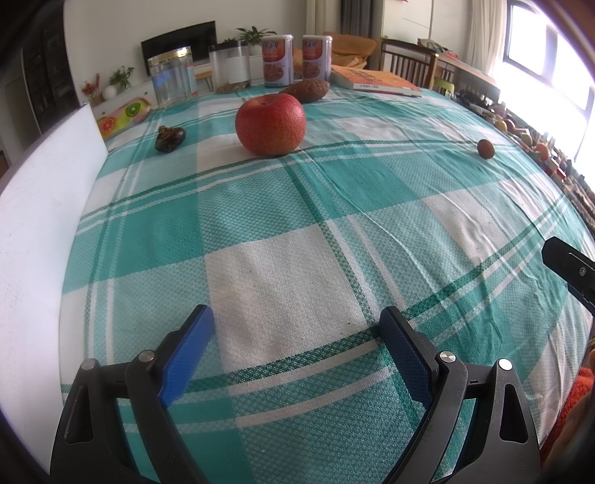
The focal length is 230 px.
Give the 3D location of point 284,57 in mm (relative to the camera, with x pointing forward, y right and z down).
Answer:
(340, -20, -373)

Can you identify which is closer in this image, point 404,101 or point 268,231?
point 268,231

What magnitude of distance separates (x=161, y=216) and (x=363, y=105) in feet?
1.146

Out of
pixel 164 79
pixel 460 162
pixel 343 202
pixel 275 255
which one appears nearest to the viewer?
pixel 275 255

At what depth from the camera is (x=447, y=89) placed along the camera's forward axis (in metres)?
1.395

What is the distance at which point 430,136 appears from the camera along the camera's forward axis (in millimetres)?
262

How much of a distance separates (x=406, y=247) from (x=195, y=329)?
0.135 metres

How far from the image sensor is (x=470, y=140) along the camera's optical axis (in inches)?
11.00

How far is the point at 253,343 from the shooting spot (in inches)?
4.19

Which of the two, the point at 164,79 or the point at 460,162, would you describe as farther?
the point at 164,79

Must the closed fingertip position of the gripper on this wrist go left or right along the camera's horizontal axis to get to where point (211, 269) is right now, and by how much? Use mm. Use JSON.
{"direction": "left", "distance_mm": 50}

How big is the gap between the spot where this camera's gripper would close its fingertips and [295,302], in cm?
1.2

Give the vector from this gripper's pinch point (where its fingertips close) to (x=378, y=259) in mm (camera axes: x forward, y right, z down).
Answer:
(6, 53, -27)

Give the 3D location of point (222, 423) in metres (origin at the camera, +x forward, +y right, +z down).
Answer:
(0.080, -0.034, 0.083)

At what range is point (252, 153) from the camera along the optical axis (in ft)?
0.698

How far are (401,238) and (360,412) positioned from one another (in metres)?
0.112

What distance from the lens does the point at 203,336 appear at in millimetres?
97

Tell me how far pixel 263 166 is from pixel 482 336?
0.706 feet

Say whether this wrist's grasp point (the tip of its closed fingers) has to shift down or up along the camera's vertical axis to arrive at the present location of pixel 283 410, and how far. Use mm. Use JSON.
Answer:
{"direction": "down", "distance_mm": 40}

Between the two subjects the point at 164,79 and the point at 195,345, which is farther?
the point at 164,79

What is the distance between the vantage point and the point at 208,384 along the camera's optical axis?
0.092 metres

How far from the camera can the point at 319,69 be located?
0.381m

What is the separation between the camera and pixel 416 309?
115mm

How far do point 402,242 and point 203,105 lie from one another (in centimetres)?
40.3

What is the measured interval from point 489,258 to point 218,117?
37.0 centimetres

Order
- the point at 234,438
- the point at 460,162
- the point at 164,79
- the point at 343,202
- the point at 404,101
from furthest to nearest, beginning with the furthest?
the point at 404,101
the point at 164,79
the point at 460,162
the point at 343,202
the point at 234,438

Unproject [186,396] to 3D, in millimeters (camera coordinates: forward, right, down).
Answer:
(87, -54, 75)
